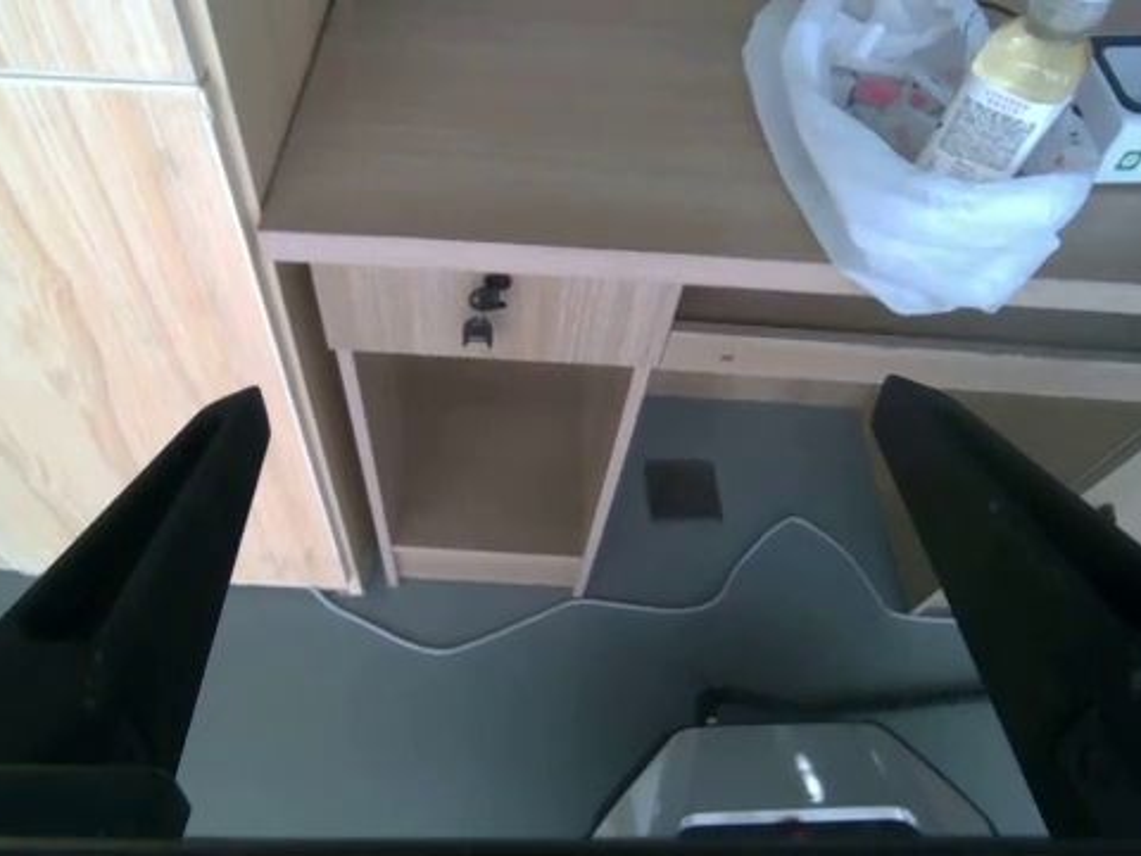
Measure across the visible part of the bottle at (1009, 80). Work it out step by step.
Real size ≈ 6.4 cm
Opposite edges: (974, 60), (1063, 111)
Apparent size = sqrt((1063 - 974)^2 + (111 - 60)^2) = 103 px
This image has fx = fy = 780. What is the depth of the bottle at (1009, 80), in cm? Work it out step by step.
Distance from the camera = focal length * real size / apparent size = 780 * 6.4 / 103 = 48.5 cm
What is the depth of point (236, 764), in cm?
102.8
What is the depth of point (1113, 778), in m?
0.082
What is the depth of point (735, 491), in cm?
127.1
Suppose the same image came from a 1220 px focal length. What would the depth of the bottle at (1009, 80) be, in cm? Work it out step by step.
Distance from the camera = focal length * real size / apparent size = 1220 * 6.4 / 103 = 75.8 cm
